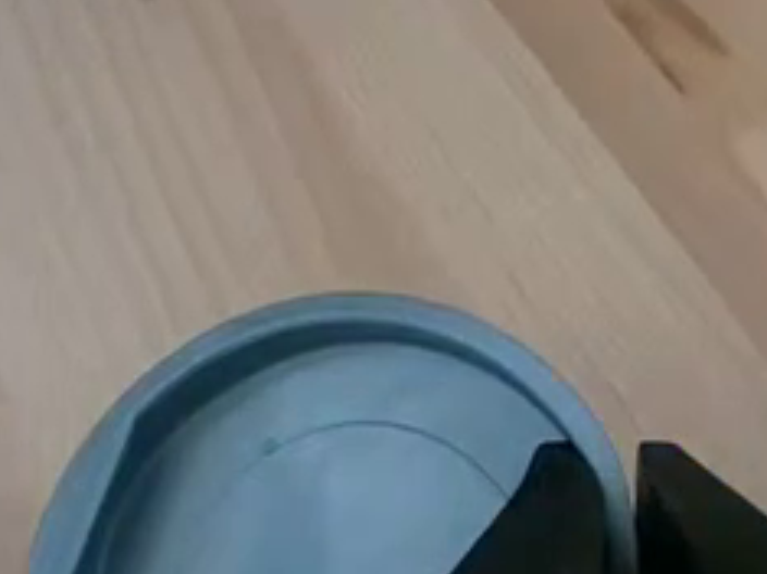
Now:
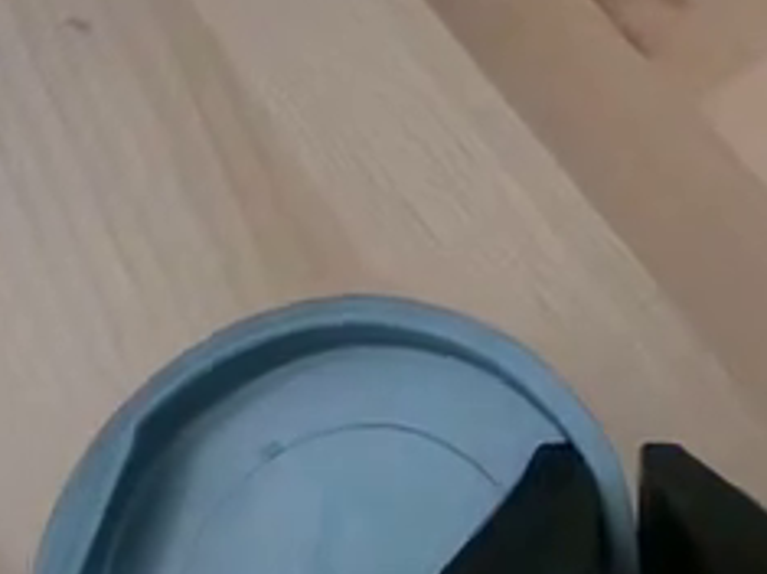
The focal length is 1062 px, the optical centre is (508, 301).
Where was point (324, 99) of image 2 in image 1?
[396, 91]
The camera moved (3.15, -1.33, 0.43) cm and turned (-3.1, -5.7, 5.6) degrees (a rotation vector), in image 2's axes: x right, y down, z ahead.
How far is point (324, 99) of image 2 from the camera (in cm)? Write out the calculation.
Match in image 1: (396, 91)
Lens distortion: small
Without the rotation = (396, 91) rotated by (3.1, 5.7, -5.6) degrees = (478, 39)
Shift in x = 478 - 324 = 154 px
Pixels from centre = 478 - 508 = -30 px
Depth = (focal length * move right - pixels from centre * move ahead) / shift = (1062 * 3.15 - (-30) * 0.43) / 154 = (3345.3 - (-12.9)) / 154 = 3358.2 / 154 = 21.8 cm
